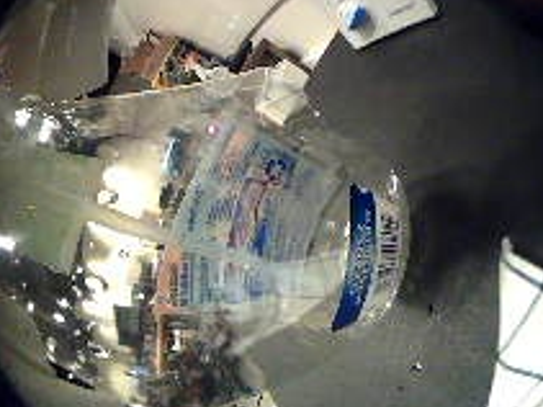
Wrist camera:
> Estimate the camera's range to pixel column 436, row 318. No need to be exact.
It's 10cm away.
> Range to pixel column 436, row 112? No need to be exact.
It's roughly 13cm from the lens.
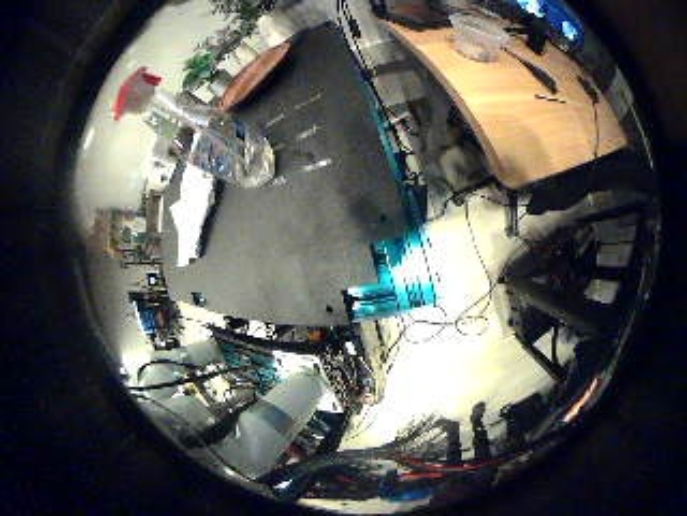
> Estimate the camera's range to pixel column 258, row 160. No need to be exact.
It's 19cm away.
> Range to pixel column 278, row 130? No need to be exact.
It's roughly 24cm from the lens.
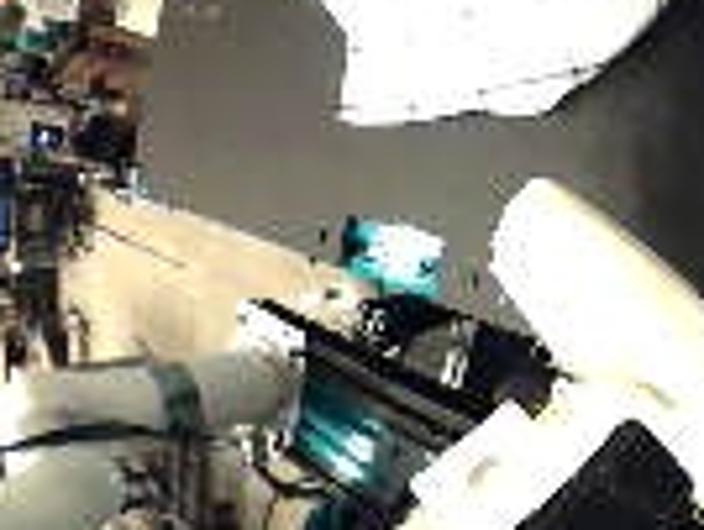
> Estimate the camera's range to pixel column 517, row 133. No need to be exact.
It's 24cm away.
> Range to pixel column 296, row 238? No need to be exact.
It's roughly 38cm from the lens.
